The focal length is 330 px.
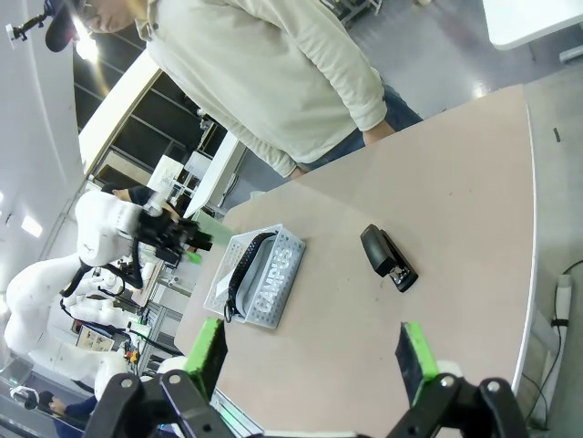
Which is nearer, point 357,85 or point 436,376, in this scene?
point 436,376

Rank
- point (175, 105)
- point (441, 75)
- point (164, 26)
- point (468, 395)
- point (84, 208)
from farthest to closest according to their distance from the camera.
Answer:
point (175, 105), point (441, 75), point (84, 208), point (164, 26), point (468, 395)

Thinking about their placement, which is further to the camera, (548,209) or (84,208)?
(548,209)

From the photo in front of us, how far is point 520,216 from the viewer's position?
1.039ft

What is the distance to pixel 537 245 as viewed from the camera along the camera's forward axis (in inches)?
11.52

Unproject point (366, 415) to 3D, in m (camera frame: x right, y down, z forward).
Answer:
(0.095, 0.242, 0.366)

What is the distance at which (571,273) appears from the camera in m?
0.805

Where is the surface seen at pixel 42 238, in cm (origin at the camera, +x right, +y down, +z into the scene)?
(-410.2, 21.5, 432.6)

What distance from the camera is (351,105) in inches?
24.43

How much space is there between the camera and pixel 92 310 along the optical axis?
6.723ft

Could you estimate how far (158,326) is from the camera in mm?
2421

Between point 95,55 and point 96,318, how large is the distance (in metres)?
4.696

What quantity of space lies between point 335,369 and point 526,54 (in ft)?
6.140

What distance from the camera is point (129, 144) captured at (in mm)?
6030

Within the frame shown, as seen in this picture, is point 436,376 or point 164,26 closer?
point 436,376

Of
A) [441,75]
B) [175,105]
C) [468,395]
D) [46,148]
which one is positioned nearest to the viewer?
[468,395]

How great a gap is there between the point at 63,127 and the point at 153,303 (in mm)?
2608

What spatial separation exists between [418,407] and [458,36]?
2561mm

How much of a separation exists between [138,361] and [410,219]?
237.0cm

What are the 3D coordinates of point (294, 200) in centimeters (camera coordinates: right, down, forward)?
(0.7, -6.6, 86.5)

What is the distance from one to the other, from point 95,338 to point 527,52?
395.0 centimetres

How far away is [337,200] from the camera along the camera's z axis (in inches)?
26.88

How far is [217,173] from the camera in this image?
2.370 metres
